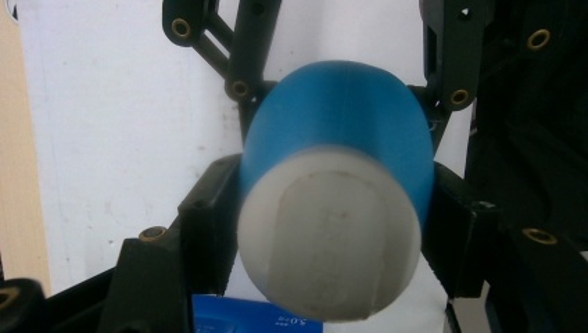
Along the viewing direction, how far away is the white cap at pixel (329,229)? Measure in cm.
I'd say 6.1 centimetres.
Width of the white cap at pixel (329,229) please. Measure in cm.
3.8 centimetres, roughly.
